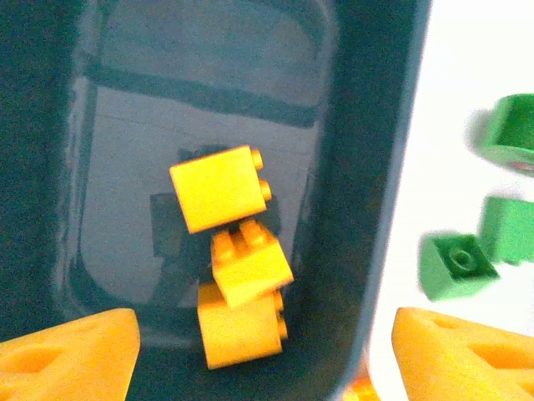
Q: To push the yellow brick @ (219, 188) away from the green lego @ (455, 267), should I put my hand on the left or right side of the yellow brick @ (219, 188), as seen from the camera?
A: Right
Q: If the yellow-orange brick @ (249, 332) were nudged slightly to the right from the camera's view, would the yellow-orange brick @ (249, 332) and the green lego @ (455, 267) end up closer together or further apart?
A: Closer together
